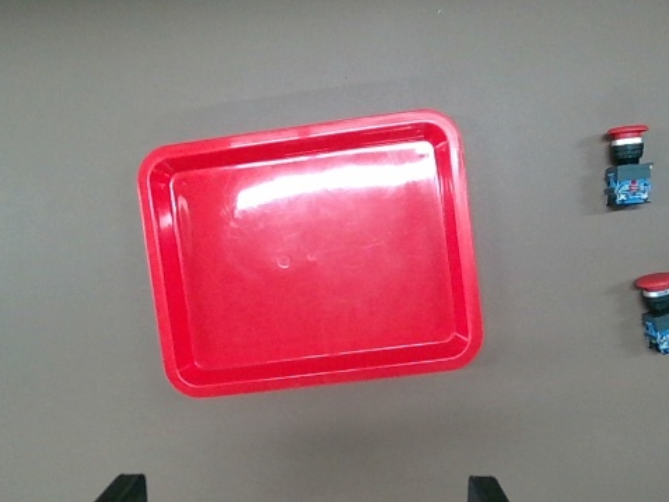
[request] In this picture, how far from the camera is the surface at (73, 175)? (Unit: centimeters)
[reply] 59.4 cm
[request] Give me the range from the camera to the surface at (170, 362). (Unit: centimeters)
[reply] 56.0 cm
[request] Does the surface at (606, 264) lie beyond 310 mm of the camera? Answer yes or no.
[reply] Yes
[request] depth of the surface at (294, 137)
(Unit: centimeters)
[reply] 55.4 cm
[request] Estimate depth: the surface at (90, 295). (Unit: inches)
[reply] 23.4 in
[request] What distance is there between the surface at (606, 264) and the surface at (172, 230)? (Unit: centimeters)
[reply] 45.8 cm
